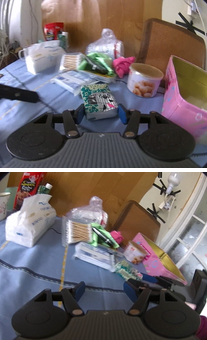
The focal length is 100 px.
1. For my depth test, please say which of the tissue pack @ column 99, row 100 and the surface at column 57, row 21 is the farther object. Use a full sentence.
Between the tissue pack @ column 99, row 100 and the surface at column 57, row 21, the one lying at greater depth is the surface at column 57, row 21.
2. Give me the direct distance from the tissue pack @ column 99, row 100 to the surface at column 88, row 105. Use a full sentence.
As the crow flies, the tissue pack @ column 99, row 100 to the surface at column 88, row 105 is 1.9 cm.
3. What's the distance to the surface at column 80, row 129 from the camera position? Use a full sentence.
The camera's distance to the surface at column 80, row 129 comes out to 14.1 cm.
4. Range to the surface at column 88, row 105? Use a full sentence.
From the viewpoint of this photo, the surface at column 88, row 105 is 14.0 cm away.
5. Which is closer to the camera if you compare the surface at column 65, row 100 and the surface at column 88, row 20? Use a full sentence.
Comparing how far the surface at column 65, row 100 and the surface at column 88, row 20 are from the camera, the nearer is the surface at column 65, row 100.
